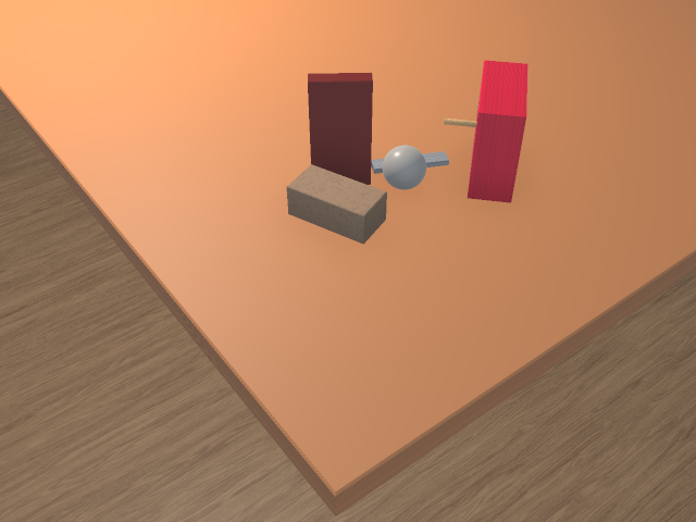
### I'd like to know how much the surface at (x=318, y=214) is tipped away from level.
approx. 90 deg

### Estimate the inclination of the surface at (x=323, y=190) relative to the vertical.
approx. 90 deg

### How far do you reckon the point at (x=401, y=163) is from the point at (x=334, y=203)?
approx. 8 cm

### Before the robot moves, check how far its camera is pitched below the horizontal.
approx. 43 deg

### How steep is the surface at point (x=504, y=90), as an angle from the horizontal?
approx. 0 deg

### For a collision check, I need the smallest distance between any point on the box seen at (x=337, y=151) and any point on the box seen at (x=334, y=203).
approx. 1 cm

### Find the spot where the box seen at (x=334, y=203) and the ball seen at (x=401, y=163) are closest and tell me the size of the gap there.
approx. 3 cm

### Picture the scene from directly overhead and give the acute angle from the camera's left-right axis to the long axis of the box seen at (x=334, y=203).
approx. 31 deg

